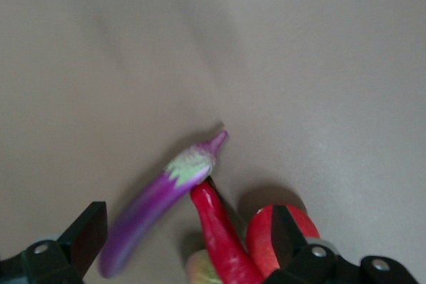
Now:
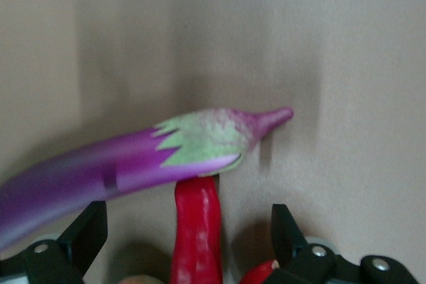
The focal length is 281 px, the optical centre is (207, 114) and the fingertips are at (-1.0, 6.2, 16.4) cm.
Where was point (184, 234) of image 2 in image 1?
[204, 219]
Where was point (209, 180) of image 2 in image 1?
[204, 183]
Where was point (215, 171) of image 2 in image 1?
[203, 178]
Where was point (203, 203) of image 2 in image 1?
[206, 197]
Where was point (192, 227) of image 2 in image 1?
[207, 213]
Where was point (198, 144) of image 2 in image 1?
[186, 169]
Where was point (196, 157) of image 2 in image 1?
[189, 176]
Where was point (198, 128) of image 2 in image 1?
[182, 162]
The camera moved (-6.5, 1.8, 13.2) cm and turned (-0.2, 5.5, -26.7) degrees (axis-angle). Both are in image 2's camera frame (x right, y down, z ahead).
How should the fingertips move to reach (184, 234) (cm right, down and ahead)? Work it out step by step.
Match in image 1: (204, 219)
Lens distortion: small
Corrected for the turn = (204, 219) rotated by (0.2, -5.5, 26.7) degrees = (131, 200)
Disparity in x = 131 − 184 = -53 px
Pixels from centre = 131 − 207 = -76 px
Depth = (focal length × move right − pixels from centre × move ahead) / disparity = (281 × (-6.5) − (-76) × 13.2) / (-53) = (-1826.5 − (-1003.2)) / (-53) = -823.3 / (-53) = 15.5 cm
Right of the camera = (x − centre x) × depth / focal length = (184 − 207) × 15.5 / 281 = -1.3 cm
Down from the camera = (y − centre y) × depth / focal length = (234 − 114) × 15.5 / 281 = 6.6 cm
Offset = (right, down, depth) − fingertips = (-1.3, 6.6, 15.5) − (-1.0, 6.2, 16.4) = (-0.3, 0.4, -0.9) cm
Would the fingertips close on that exact spot? yes
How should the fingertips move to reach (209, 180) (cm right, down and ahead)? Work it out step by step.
Match in image 1: (204, 183)
Lens distortion: small
Corrected for the turn = (204, 183) rotated by (0.2, -5.5, 26.7) degrees = (147, 168)
Disparity in x = 147 − 209 = -62 px
Pixels from centre = 147 − 207 = -60 px
Depth = (focal length × move right − pixels from centre × move ahead) / disparity = (281 × (-6.5) − (-60) × 13.2) / (-62) = (-1826.5 − (-792)) / (-62) = -1034.5 / (-62) = 16.7 cm
Right of the camera = (x − centre x) × depth / focal length = (209 − 207) × 16.7 / 281 = 0.1 cm
Down from the camera = (y − centre y) × depth / focal length = (180 − 114) × 16.7 / 281 = 3.9 cm
Offset = (right, down, depth) − fingertips = (0.1, 3.9, 16.7) − (-1.0, 6.2, 16.4) = (1.1, -2.3, 0.3) cm
Would the fingertips close on that exact spot? no
